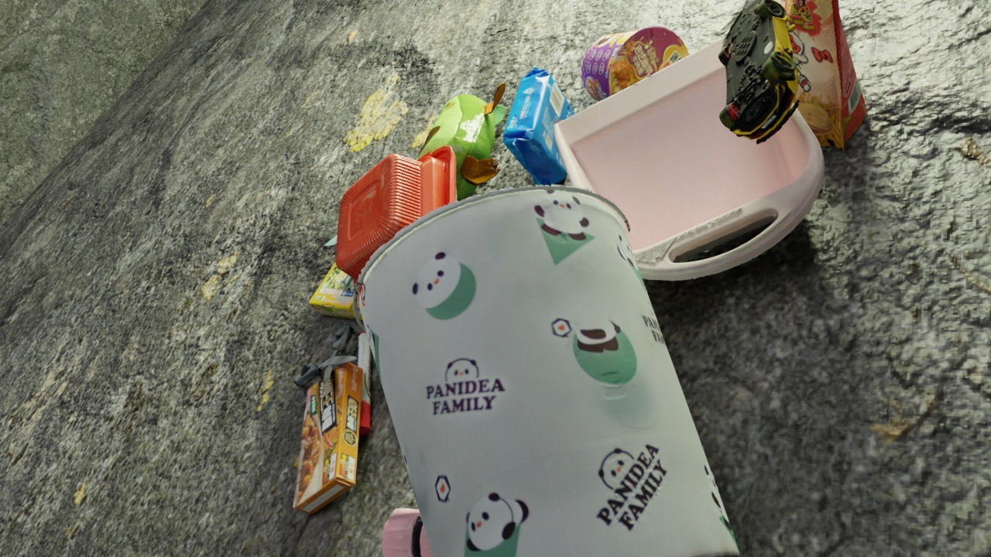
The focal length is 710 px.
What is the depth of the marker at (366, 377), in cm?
81.7
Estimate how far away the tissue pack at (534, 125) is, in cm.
88.9
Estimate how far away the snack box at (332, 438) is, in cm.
76.6
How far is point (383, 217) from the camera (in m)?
0.807
